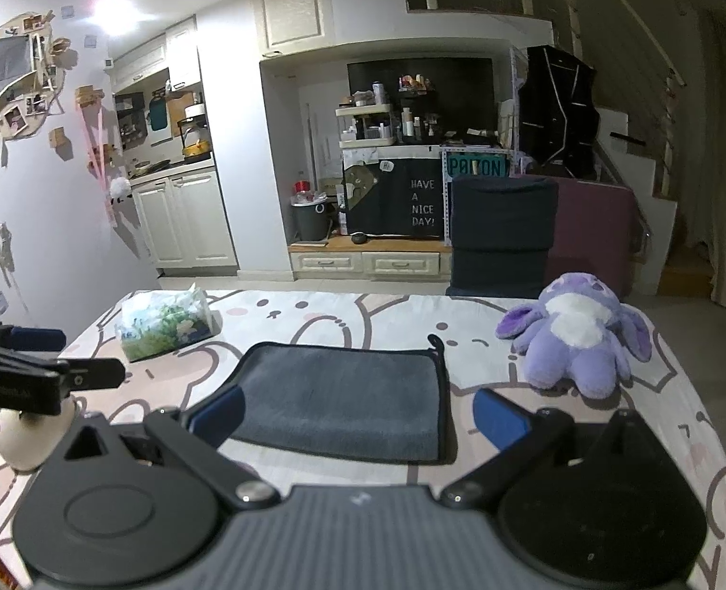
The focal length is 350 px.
Taking depth into account, what's the distance between pixel <346, 443> and pixel <443, 138>? Give it in centimeters. Answer in JSON.
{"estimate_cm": 210}
Taking depth into account, what's the distance between pixel <140, 207> and pixel <317, 163>? Give it in centimeters. Answer in JSON.
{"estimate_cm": 150}
Taking depth into account, what's the distance between pixel <575, 230> and the purple toy at <578, 342>? Give it in centimeters. Answer in JSON.
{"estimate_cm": 154}
